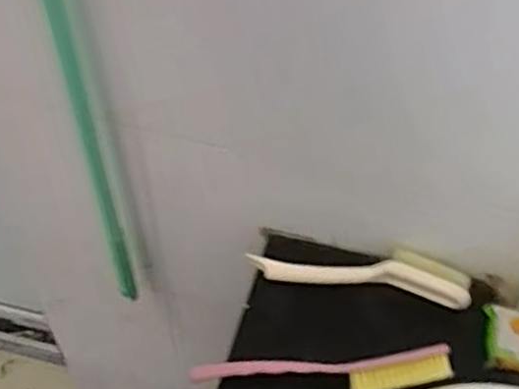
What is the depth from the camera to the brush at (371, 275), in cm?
70.1
